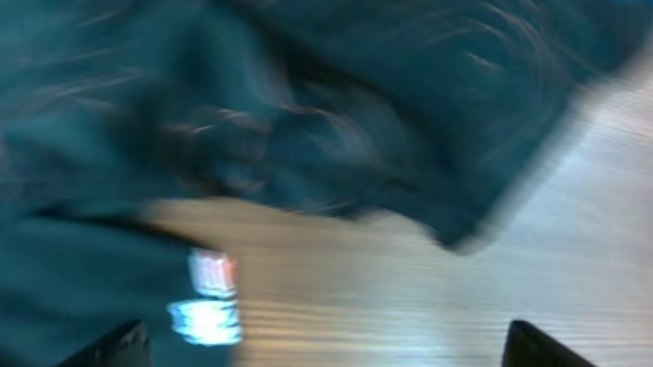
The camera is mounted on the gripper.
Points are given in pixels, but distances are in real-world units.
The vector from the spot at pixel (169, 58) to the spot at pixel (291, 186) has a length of 87 mm.
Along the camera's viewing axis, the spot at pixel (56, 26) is 202 mm out.
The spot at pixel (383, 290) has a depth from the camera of 289 mm.
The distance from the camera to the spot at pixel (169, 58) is 220 mm.
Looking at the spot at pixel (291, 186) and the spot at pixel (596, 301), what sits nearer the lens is the spot at pixel (291, 186).
